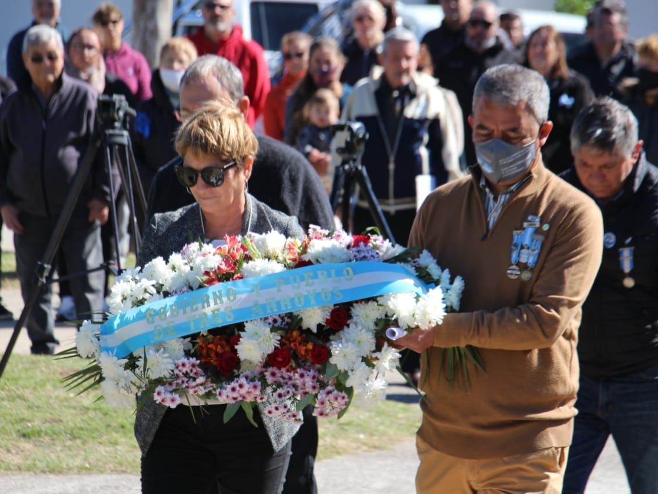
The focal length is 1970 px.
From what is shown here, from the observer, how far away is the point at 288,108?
682 inches

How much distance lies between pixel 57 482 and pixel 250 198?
364 centimetres

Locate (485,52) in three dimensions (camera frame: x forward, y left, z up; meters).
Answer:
(18.07, -1.44, 1.79)

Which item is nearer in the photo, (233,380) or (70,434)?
(233,380)

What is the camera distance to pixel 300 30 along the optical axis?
2770 centimetres

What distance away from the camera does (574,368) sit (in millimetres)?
6335

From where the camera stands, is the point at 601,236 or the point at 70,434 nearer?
the point at 601,236

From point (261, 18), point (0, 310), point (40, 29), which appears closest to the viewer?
point (40, 29)

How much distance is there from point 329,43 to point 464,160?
2.10m

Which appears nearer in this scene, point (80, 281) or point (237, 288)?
point (237, 288)

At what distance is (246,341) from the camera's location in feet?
18.7

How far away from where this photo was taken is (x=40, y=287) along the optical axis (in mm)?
9853

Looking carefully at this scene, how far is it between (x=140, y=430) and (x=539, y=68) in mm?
10974

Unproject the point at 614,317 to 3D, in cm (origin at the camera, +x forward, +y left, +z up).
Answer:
(778, -113, -28)

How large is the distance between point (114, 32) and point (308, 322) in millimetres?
13447

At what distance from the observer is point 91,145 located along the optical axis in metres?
10.1

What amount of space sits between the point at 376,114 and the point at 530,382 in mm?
8436

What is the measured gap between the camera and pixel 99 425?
11518 millimetres

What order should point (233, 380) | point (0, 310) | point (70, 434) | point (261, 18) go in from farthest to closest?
point (261, 18) → point (0, 310) → point (70, 434) → point (233, 380)

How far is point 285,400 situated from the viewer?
5.77 m

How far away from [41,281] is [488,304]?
166 inches

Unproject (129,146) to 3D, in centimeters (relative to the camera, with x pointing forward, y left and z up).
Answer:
(1020, 104, 52)

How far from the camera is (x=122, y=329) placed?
5.95 meters
